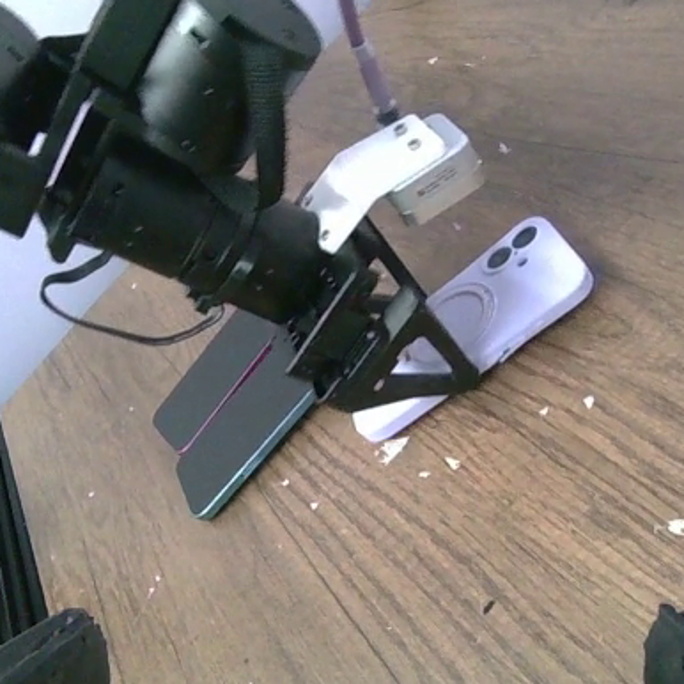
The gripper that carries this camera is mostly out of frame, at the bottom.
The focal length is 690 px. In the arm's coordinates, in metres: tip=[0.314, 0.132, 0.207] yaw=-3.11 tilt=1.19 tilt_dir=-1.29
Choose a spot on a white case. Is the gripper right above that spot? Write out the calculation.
White case: at (498, 305)
Where the gripper would land: below the picture
Error right in the picture: about -0.027 m
Error up in the picture: about 0.244 m
Picture right, in the arm's axes = (cos(yaw), sin(yaw)) = (cos(-3.11), sin(-3.11)) = (-1.000, -0.032)
Picture up, in the arm's axes = (-sin(yaw), cos(yaw)) = (0.032, -1.000)
Move = error right * picture right + error up * picture up = -0.027 * (-1.000, -0.032) + 0.244 * (0.032, -1.000) = (0.035, -0.243) m
Goal = tip + move = (0.314, 0.132) + (0.035, -0.243) = (0.349, -0.111) m
Distance to move = sqrt(0.035^2 + (-0.243)^2) = 0.246 m
Lined up (within 0.02 m)? 0.246 >= 0.02, so no
